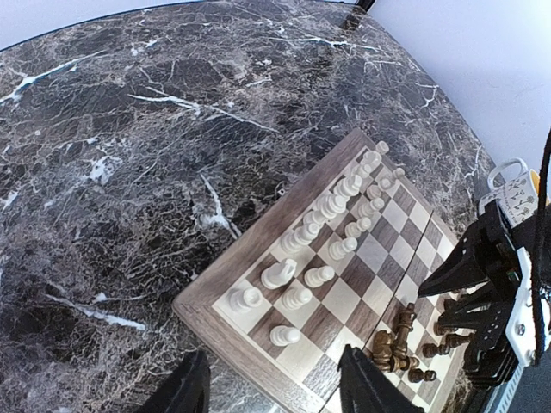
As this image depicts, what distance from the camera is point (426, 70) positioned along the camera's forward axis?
65.0 cm

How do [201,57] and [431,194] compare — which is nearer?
[201,57]

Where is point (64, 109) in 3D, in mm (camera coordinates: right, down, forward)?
(-209, -100, 241)

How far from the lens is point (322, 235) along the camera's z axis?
26.0cm

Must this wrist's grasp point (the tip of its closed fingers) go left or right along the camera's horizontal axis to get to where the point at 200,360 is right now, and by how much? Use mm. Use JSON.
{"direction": "left", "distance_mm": 26}

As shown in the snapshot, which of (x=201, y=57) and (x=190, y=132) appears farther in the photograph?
(x=201, y=57)

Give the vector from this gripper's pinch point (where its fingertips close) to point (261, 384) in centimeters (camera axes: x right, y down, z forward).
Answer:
(-0.8, 7.4, 9.7)

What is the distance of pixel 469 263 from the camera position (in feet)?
0.590

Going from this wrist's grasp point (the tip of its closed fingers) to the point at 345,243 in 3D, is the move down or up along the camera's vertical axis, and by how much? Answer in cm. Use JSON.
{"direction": "up", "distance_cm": 2.4}

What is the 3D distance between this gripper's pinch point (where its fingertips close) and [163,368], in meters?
0.146

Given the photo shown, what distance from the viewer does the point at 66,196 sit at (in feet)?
0.701

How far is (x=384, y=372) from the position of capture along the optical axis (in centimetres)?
21.1

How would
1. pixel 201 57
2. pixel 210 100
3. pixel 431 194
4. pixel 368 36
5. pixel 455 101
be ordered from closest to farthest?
1. pixel 210 100
2. pixel 201 57
3. pixel 431 194
4. pixel 368 36
5. pixel 455 101

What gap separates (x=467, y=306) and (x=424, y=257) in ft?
0.269

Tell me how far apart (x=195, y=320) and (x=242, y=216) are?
107mm

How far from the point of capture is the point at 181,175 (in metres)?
0.262

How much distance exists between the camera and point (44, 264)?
0.611ft

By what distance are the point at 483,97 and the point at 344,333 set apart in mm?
686

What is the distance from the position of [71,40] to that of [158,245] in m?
0.296

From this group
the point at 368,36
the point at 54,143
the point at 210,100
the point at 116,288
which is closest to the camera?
the point at 116,288

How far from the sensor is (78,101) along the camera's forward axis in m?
0.250

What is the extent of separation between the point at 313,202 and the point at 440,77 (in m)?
0.636

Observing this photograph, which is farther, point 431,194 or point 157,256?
point 431,194

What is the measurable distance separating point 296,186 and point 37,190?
23.8 cm

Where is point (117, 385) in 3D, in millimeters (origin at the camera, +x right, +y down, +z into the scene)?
(-113, 132, 173)

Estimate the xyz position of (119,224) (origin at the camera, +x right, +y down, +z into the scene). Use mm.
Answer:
(-124, 13, 224)

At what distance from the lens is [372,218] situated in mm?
291
